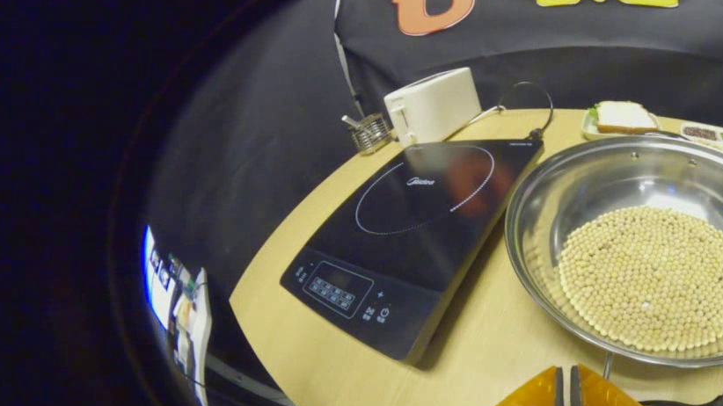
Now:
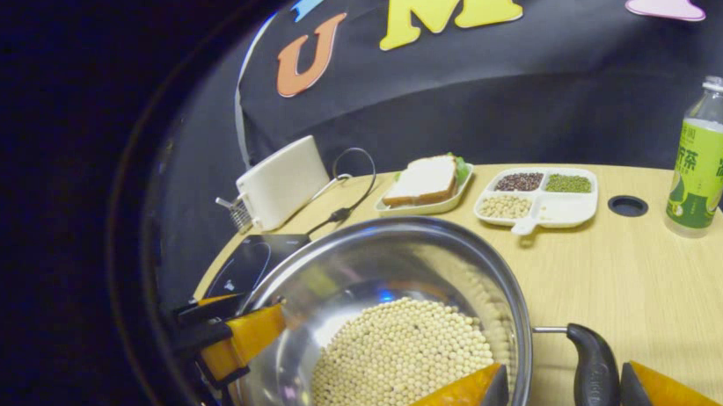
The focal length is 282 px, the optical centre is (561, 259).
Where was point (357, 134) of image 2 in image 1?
[509, 74]
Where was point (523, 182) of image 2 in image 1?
[704, 133]
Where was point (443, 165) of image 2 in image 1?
[636, 109]
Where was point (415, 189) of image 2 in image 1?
[626, 122]
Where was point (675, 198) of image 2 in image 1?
out of view
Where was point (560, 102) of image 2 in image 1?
[710, 78]
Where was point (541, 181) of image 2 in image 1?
[716, 135]
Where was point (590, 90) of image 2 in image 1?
out of view
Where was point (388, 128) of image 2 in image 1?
[546, 74]
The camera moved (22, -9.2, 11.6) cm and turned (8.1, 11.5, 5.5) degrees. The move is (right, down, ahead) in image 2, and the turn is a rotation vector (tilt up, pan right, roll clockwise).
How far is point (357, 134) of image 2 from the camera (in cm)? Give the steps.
Same point in image 1: (509, 74)
Lens distortion: too large to triangulate
Estimated depth ≈ 53.7 cm
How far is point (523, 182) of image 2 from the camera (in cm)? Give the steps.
Same point in image 1: (704, 133)
Lens distortion: too large to triangulate
Estimated depth ≈ 42.6 cm
